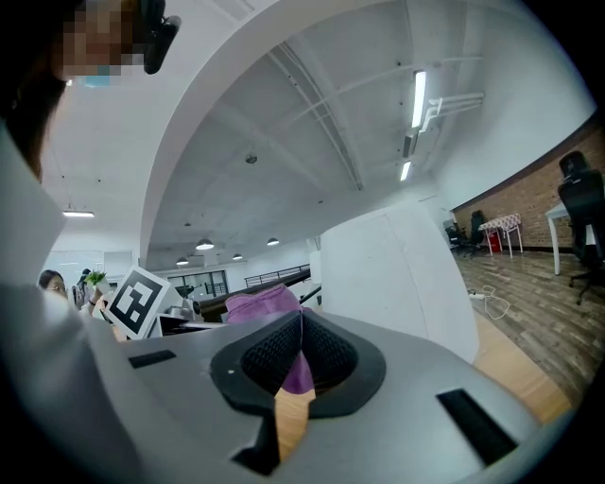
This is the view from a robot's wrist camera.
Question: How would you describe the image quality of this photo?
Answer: The room is brightly lit, but the image is somewhat soft, with strong fisheye distortion and dark corners.

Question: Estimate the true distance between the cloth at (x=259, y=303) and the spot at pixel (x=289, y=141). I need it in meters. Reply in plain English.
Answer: My estimate is 3.49 m.

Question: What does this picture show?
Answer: A fisheye view from a gripper shows a purple cloth just beyond its black fingertips, in a large office-like room with chairs, tables and ceiling lights.

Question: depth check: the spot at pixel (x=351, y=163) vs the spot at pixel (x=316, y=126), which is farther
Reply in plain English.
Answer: The spot at pixel (x=351, y=163), by depth.

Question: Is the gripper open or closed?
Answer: Partly open, nearly closed

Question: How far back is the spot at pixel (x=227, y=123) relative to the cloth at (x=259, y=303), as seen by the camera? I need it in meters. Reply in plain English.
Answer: The spot at pixel (x=227, y=123) is 1.78 m farther back.

